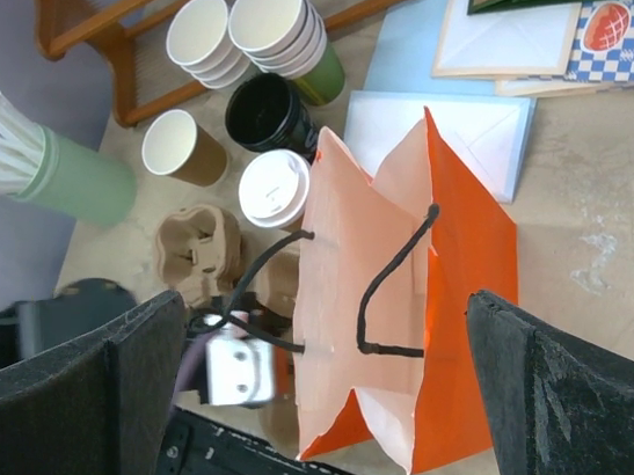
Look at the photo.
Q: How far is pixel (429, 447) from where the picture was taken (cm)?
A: 26.7 cm
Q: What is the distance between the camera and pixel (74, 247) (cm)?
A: 82.0 cm
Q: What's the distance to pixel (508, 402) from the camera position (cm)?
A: 11.4 cm
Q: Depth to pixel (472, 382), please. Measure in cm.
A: 32.2 cm
